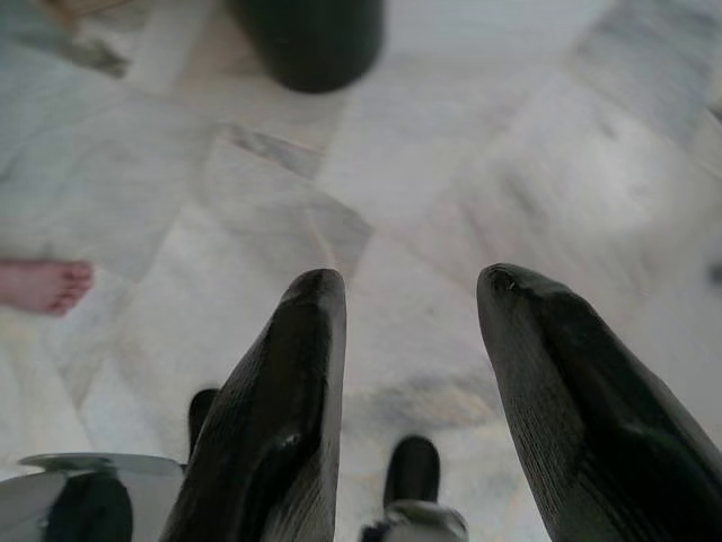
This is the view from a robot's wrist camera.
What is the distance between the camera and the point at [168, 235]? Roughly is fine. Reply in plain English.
The point at [168, 235] appears at a camera distance of 0.79 m.
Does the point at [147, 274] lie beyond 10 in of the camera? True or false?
True.
